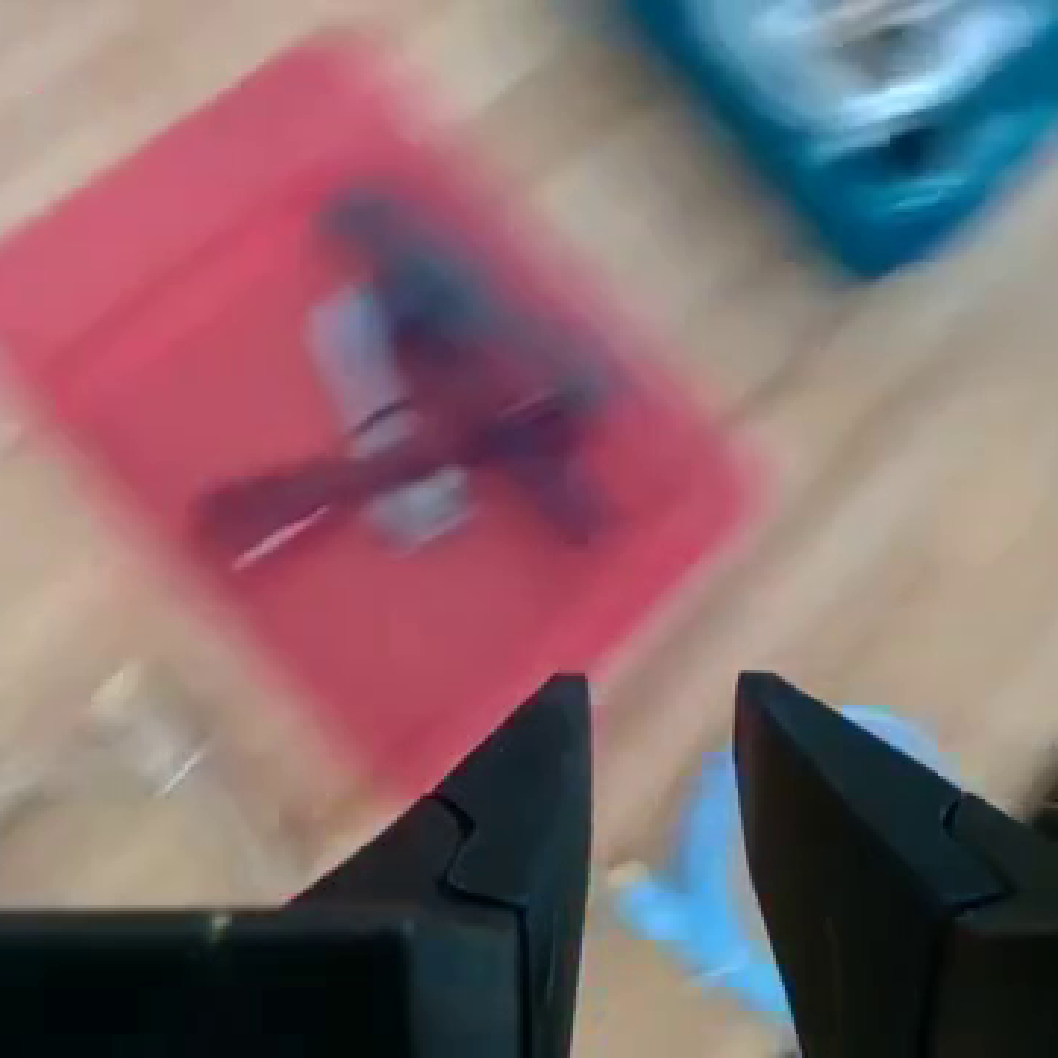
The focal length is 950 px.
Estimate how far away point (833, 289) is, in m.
0.48
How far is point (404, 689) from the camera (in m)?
0.39
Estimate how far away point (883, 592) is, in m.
0.45
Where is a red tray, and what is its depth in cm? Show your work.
Location: (133, 310)
Opposite edges: (133, 160), (600, 666)
Apparent size = √((600 − 133)² + (666 − 160)²) = 689 px
Physical size ≈ 29.1 cm
Distance = focal length × physical size ÷ apparent size = 950 × 29.1 ÷ 689 = 40.1 cm
